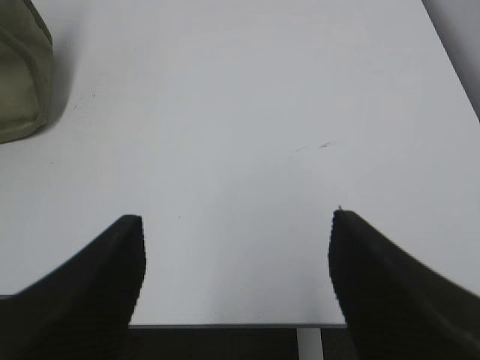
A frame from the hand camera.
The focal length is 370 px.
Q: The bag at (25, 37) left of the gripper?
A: yes
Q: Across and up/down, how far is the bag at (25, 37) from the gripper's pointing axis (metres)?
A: left: 0.193 metres / up: 0.039 metres
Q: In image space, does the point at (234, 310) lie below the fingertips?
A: yes
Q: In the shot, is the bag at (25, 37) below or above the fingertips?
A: above
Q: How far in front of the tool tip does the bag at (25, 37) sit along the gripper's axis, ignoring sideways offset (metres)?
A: approximately 0.270 metres
